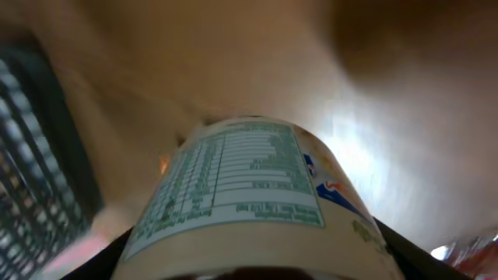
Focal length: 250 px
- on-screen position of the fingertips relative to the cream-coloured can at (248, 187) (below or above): below
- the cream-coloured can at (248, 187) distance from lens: 6.4 centimetres
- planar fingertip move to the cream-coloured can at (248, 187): right 0.1 centimetres / up 3.3 centimetres
